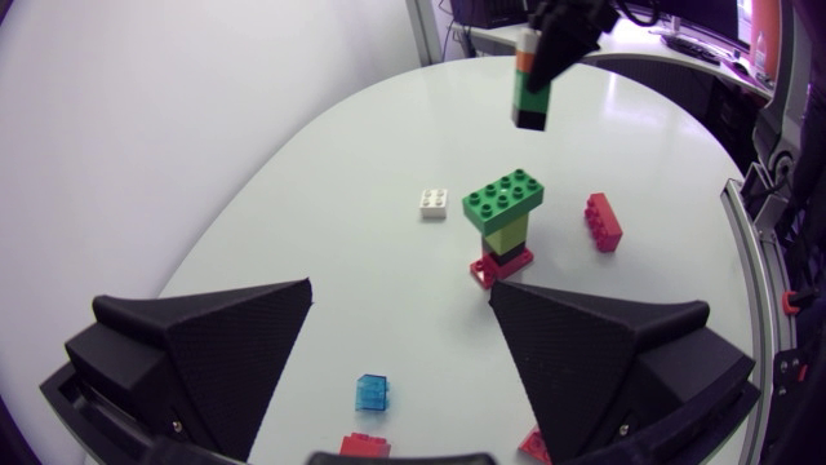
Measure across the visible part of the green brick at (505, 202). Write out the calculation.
Physical size ≈ 3.5 cm
Opposite edges: (493, 182), (515, 220)
Size in the image = √((515 - 493)² + (220 - 182)²) = 44 px
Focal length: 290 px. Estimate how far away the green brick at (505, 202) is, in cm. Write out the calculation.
Distance = focal length · physical size / size in the image = 290 · 3.5 / 44 = 23.1 cm
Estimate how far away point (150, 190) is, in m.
0.377
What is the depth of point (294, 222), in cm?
42.4
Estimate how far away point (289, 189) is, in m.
0.493
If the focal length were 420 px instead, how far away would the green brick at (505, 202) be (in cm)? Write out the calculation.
Distance = focal length · physical size / size in the image = 420 · 3.5 / 44 = 33.4 cm
